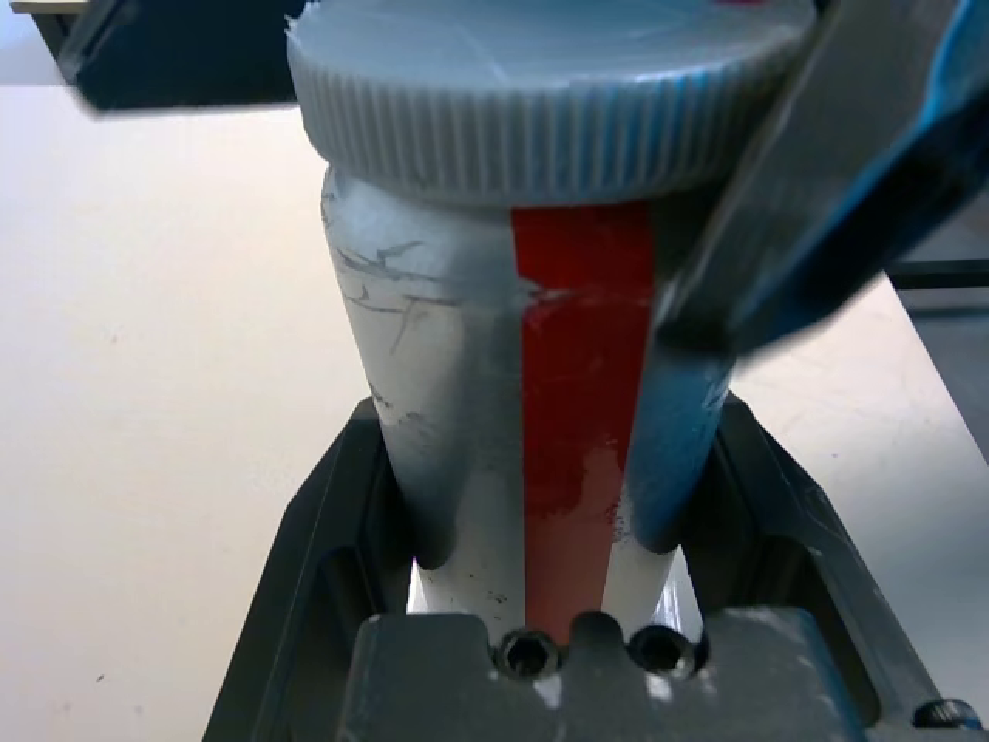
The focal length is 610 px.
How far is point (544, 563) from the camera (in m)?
0.089
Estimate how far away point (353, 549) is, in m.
0.079
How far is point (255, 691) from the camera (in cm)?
6.3
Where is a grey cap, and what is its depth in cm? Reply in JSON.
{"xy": [469, 101], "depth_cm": 4.9}
